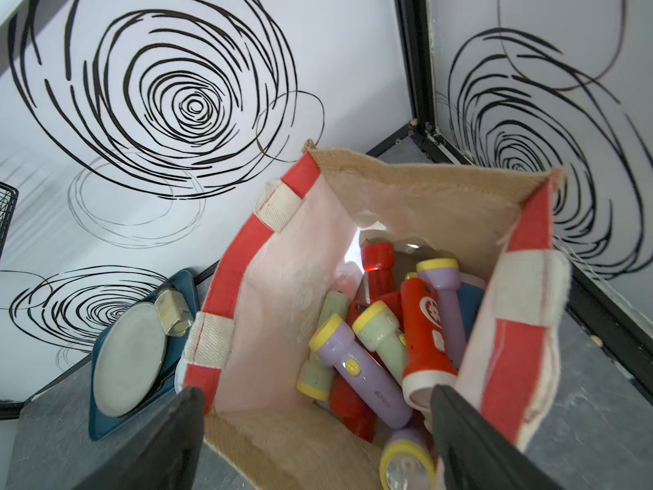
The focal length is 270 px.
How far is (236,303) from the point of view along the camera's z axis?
0.249m

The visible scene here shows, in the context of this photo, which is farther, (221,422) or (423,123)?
(423,123)

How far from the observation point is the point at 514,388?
0.146 metres

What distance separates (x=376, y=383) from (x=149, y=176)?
42.7 cm

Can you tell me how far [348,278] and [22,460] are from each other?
85.8 cm

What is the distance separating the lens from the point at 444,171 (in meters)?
0.192

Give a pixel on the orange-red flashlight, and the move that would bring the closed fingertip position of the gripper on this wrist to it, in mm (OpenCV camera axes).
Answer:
(426,334), offset (93, 26, 157)

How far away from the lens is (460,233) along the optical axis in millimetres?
272

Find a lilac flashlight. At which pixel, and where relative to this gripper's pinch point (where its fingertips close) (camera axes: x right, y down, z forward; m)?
[362,374], offset (0.038, 0.072, 0.184)

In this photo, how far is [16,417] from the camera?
687 mm

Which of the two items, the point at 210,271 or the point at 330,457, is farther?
the point at 210,271

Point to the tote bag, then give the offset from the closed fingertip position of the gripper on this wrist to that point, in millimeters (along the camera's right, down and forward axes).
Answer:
[274,339], offset (-55, 44, 198)

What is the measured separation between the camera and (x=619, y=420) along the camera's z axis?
0.909 ft

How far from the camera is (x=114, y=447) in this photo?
0.509 meters

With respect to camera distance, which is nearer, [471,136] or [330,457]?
[330,457]

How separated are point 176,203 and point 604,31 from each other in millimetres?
545

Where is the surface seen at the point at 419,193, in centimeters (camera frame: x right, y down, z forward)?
(7.5, -3.9, 22.4)

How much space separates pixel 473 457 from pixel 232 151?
0.459 m

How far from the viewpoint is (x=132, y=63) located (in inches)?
12.34

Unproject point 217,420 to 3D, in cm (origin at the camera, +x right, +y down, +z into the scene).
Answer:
(-8.4, 12.5, 20.7)
